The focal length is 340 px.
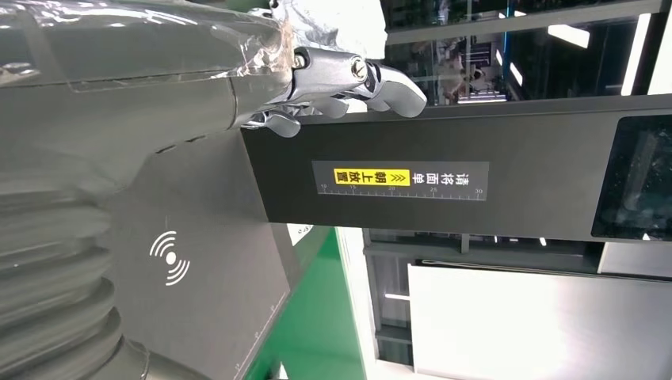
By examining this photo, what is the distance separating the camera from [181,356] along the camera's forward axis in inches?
12.66

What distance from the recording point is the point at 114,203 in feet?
0.85
